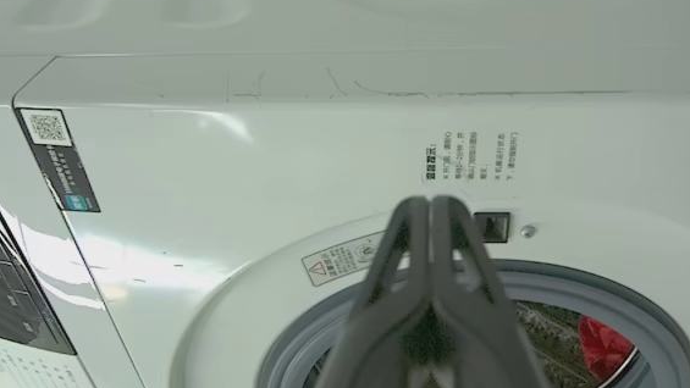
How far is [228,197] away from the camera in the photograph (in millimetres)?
332

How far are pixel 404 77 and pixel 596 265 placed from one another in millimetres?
178

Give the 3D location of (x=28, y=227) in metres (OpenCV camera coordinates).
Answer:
(-0.180, 0.019, 0.368)

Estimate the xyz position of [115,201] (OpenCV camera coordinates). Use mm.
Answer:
(-124, 4, 344)

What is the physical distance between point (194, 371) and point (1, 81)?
23.5 cm

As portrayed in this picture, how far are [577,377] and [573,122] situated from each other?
17.47 inches

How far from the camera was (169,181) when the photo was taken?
0.33 metres

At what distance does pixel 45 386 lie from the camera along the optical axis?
483 millimetres

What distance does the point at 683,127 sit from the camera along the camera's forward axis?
276 millimetres

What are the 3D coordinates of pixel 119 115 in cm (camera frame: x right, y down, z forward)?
(-10.9, -3.9, 30.8)

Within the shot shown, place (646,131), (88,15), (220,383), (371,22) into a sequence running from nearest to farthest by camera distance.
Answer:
1. (646,131)
2. (371,22)
3. (88,15)
4. (220,383)

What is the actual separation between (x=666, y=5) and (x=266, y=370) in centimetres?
37.3

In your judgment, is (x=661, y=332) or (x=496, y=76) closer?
(x=496, y=76)

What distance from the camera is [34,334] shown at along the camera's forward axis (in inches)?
17.34

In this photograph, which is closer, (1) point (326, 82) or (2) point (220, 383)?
(1) point (326, 82)

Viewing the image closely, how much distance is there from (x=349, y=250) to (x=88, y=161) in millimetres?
152

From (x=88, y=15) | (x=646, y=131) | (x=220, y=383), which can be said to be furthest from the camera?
(x=220, y=383)

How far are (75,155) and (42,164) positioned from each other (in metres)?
0.02

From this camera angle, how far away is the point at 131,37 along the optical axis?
14.39 inches

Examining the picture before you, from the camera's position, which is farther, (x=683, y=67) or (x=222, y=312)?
(x=222, y=312)

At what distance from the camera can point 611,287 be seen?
1.228 ft

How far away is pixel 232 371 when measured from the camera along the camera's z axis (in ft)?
1.50

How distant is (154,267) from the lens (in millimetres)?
373
